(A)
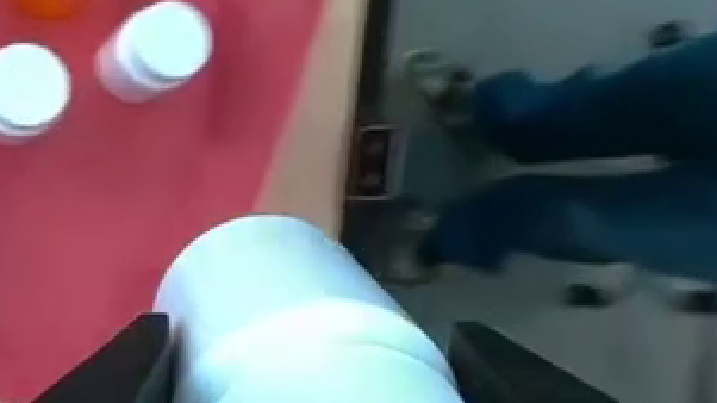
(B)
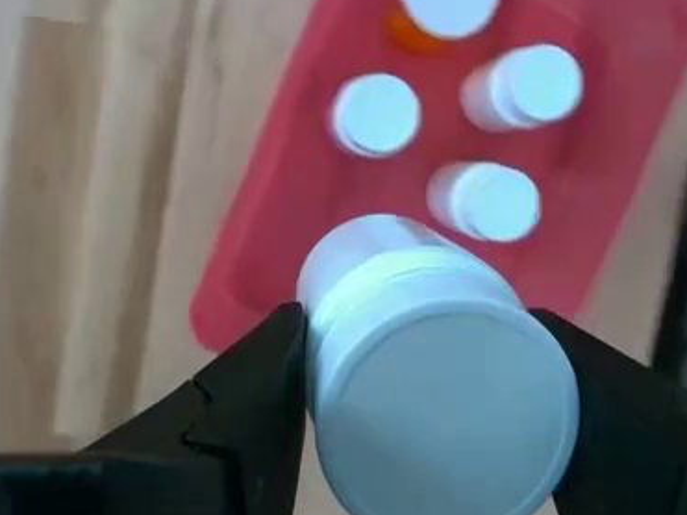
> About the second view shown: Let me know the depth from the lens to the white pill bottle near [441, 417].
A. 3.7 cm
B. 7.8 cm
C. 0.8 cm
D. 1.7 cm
B
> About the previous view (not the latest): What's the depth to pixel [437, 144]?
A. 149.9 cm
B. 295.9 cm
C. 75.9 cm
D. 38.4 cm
A
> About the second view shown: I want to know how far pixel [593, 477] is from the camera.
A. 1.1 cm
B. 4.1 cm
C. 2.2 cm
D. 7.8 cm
D
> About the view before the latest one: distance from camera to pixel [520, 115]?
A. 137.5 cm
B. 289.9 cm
A
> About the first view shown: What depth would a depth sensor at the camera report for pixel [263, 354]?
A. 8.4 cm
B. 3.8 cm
A
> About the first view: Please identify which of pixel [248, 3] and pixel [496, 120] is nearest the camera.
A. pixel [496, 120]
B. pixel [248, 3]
B
